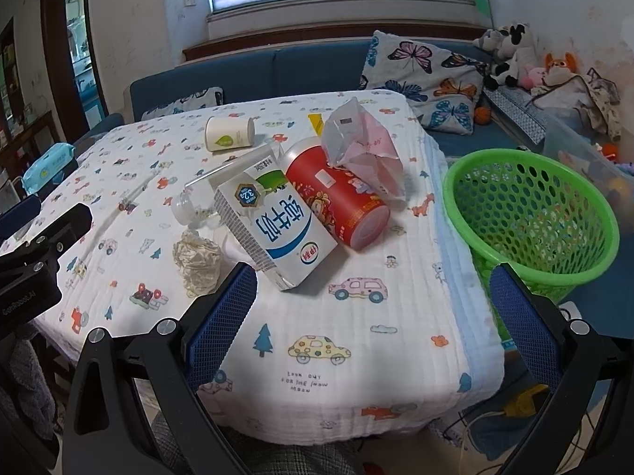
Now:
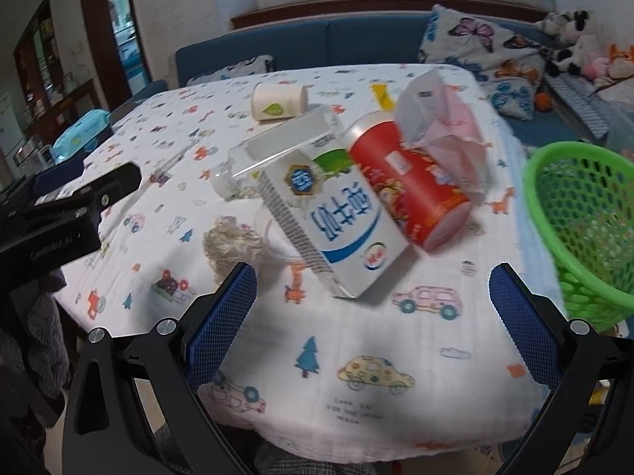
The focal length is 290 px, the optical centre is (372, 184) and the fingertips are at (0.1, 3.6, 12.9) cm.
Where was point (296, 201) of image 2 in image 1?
[244, 212]
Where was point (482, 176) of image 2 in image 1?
[402, 186]
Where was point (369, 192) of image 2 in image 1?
[301, 203]
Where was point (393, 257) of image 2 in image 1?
[325, 254]
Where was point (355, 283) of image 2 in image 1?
[294, 275]
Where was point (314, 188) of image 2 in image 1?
[257, 201]
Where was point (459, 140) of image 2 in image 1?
[376, 157]
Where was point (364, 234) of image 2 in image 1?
[298, 235]
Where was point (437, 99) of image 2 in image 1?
[356, 124]
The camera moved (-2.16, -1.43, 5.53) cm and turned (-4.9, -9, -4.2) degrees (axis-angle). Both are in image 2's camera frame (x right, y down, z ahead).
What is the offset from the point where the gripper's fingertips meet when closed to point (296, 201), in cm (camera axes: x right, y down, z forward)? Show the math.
Match in image 1: (244, 212)
Lens distortion: small
Without the rotation = (244, 212) rotated by (4.9, 9, 4.2) degrees = (295, 179)
Disparity in y = 179 − 201 = -22 px
Pixels from centre = 179 − 184 = -5 px
Depth = (focal length × move down − pixels from centre × move ahead) / disparity = (290 × (-1.43) − (-5) × 5.53) / (-22) = (-414.7 − (-27.65)) / (-22) = -387.05 / (-22) = 17.6 cm
Right of the camera = (x − centre x) × depth / focal length = (296 − 372) × 17.6 / 290 = -4.6 cm
Down from the camera = (y − centre y) × depth / focal length = (201 − 184) × 17.6 / 290 = 1.0 cm
Offset = (right, down, depth) − fingertips = (-4.6, 1.0, 17.6) − (0.1, 3.6, 12.9) = (-4.7, -2.6, 4.7) cm
Between the fingers? no
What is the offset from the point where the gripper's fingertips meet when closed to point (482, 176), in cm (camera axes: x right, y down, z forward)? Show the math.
Match in image 1: (402, 186)
Lens distortion: too large to triangulate
Depth ≈ 27.0 cm
Right of the camera ≈ 10.8 cm
Down from the camera ≈ -0.7 cm
Offset = (right, down, depth) − fingertips = (10.8, -0.7, 27.0) − (0.1, 3.6, 12.9) = (10.7, -4.3, 14.1) cm
Between the fingers? no
